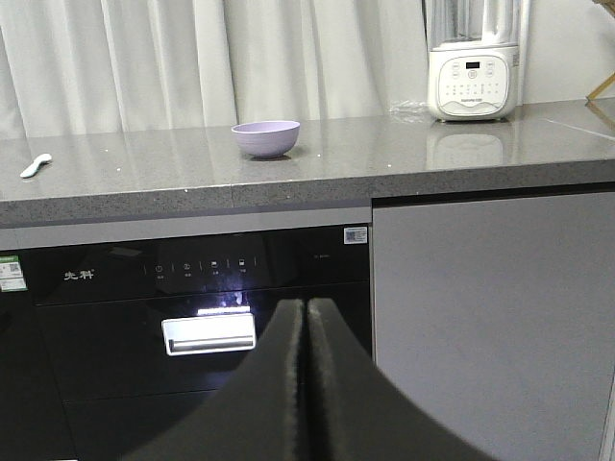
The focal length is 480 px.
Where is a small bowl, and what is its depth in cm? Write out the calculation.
Location: (265, 139)
Endpoints: (234, 139), (296, 139)
Size in the image = 296 - 234 = 62 px
True size ≈ 11.5 cm
Distance = focal length · true size / size in the image = 480 · 11.5 / 62 = 89.0 cm
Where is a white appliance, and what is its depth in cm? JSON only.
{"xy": [475, 33], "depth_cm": 114.9}
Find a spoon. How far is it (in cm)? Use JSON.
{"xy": [35, 167], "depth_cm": 93.6}
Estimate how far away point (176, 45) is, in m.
1.293
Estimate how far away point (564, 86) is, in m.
1.339
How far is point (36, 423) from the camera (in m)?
0.922
